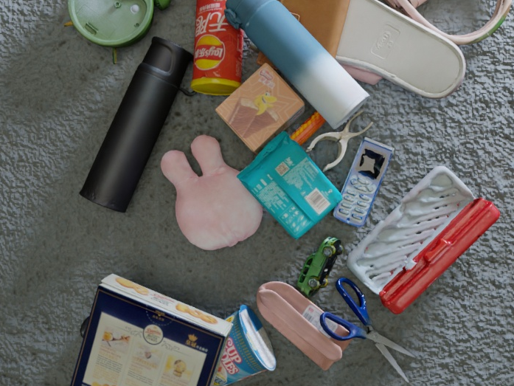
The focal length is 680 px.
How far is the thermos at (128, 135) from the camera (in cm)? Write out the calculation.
Opposite edges: (175, 43), (101, 205)
Actual span across the line of sight ≈ 25.0 cm
Span in pixels = √((175 − 101)² + (205 − 43)²) = 178 px
Distance = focal length × actual span / span in pixels = 680 × 25.0 / 178 = 95.5 cm
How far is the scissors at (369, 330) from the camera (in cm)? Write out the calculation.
Opposite edges: (320, 324), (405, 375)
Actual span across the line of sight ≈ 13.8 cm
Span in pixels = √((405 − 320)² + (375 − 324)²) = 99 px
Distance = focal length × actual span / span in pixels = 680 × 13.8 / 99 = 94.8 cm
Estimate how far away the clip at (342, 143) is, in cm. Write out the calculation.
Opposite edges: (323, 170), (372, 121)
Actual span across the line of sight ≈ 9.9 cm
Span in pixels = √((372 − 323)² + (170 − 121)²) = 69 px
Distance = focal length × actual span / span in pixels = 680 × 9.9 / 69 = 97.6 cm
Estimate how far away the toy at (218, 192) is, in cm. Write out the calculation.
Opposite edges: (195, 137), (247, 239)
Actual span across the line of sight ≈ 15.9 cm
Span in pixels = √((247 − 195)² + (239 − 137)²) = 114 px
Distance = focal length × actual span / span in pixels = 680 × 15.9 / 114 = 94.8 cm
